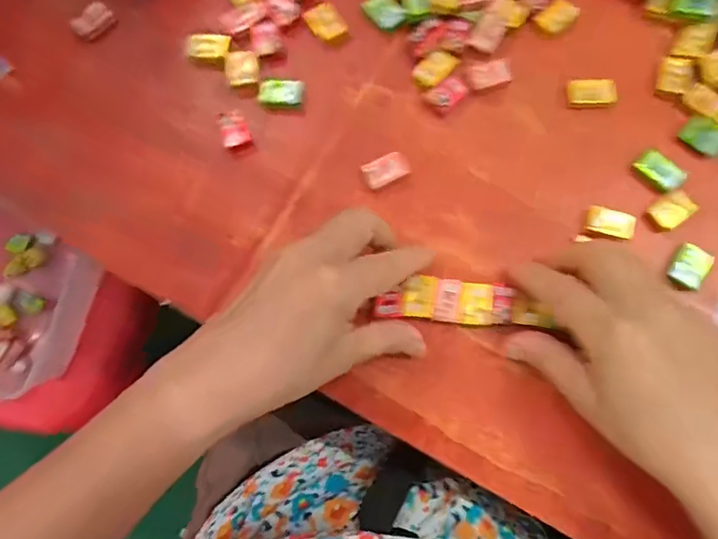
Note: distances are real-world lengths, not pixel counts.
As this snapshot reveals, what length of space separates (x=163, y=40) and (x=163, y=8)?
21 mm

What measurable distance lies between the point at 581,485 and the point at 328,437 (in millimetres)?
189

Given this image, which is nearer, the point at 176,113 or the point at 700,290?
the point at 700,290

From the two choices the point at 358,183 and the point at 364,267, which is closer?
the point at 364,267

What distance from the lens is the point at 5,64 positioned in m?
0.339

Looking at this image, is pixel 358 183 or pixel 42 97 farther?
pixel 42 97

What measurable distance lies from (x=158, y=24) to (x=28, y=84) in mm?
93

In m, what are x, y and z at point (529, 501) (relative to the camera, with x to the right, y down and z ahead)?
(0.099, 0.135, 0.269)

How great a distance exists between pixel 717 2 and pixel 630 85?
72 mm

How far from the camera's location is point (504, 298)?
0.283 m

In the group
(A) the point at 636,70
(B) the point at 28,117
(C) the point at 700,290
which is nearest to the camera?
(C) the point at 700,290

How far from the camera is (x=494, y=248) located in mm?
293

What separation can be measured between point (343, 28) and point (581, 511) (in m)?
0.335

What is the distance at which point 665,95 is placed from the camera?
11.68 inches

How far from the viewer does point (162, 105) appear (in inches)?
13.52

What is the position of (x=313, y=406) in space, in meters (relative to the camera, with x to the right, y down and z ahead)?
(-0.035, 0.107, 0.378)

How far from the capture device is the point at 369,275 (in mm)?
246

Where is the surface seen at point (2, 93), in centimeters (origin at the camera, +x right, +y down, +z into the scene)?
(-23.4, -11.6, 34.1)

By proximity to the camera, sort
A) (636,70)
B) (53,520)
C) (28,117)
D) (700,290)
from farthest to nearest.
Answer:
1. (28,117)
2. (636,70)
3. (700,290)
4. (53,520)

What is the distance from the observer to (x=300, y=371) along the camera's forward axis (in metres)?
0.227

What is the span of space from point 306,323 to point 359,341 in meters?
0.037

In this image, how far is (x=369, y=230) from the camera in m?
0.257

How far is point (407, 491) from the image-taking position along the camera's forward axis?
30.8 centimetres
